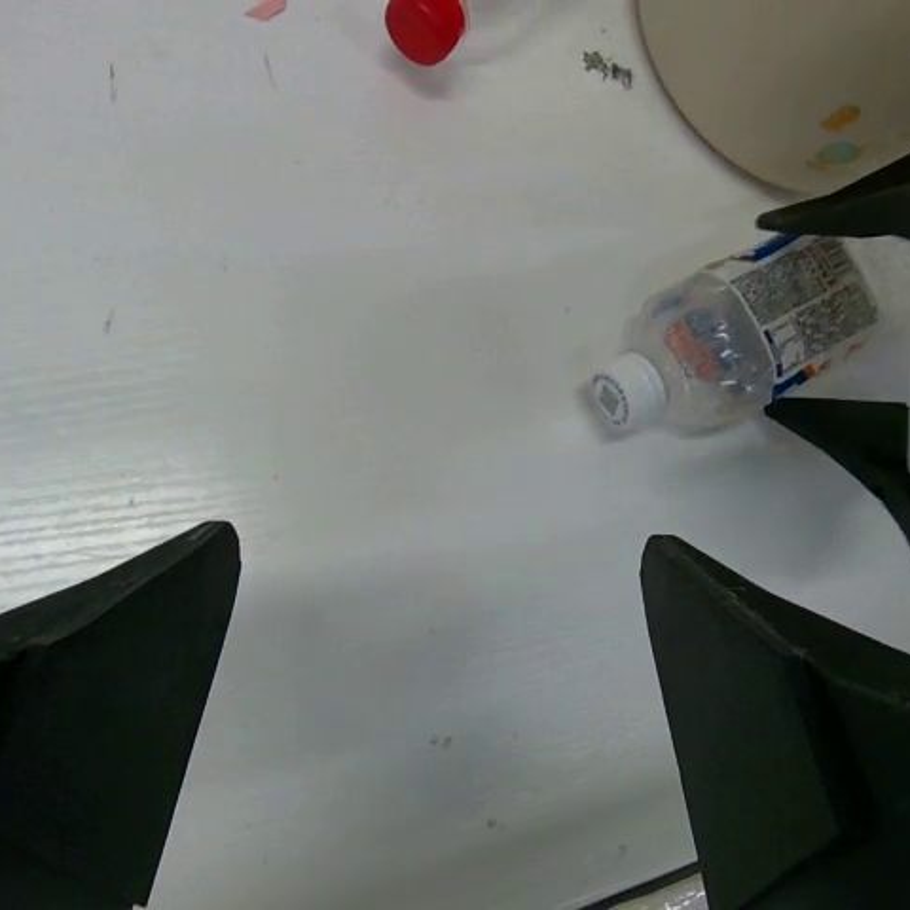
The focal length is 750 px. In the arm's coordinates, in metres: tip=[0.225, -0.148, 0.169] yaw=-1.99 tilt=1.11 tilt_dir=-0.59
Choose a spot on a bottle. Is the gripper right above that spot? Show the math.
Bottle: pixel (766, 317)
Going straight down, the gripper lands at: (319, 577)
Error right in the image ~ 0.169 m
Error up in the image ~ 0.108 m
Image right, in the arm's axes = (cos(yaw), sin(yaw)) = (cos(-1.99), sin(-1.99)) = (-0.407, -0.913)
Image up, in the arm's axes = (-sin(yaw), cos(yaw)) = (0.913, -0.407)
Move = error right * image right + error up * image up = 0.169 * (-0.407, -0.913) + 0.108 * (0.913, -0.407) = (0.030, -0.198) m
New position = tip + move = (0.225, -0.148) + (0.030, -0.198) = (0.255, -0.346) m
Length of the move = sqrt(0.030**2 + (-0.198)**2) = 0.200 m
Lined up (within 0.02 m)? 0.200 >= 0.02, so no
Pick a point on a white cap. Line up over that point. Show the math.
White cap: pixel (628, 393)
Going straight down, the gripper lands at: (319, 577)
Error right in the image ~ 0.115 m
Error up in the image ~ 0.075 m
Image right, in the arm's axes = (cos(yaw), sin(yaw)) = (cos(-1.99), sin(-1.99)) = (-0.407, -0.913)
Image up, in the arm's axes = (-sin(yaw), cos(yaw)) = (0.913, -0.407)
Move = error right * image right + error up * image up = 0.115 * (-0.407, -0.913) + 0.075 * (0.913, -0.407) = (0.022, -0.136) m
New position = tip + move = (0.225, -0.148) + (0.022, -0.136) = (0.247, -0.284) m
Length of the move = sqrt(0.022**2 + (-0.136)**2) = 0.138 m
Lined up to begin with (within 0.02 m)? 0.138 >= 0.02, so no
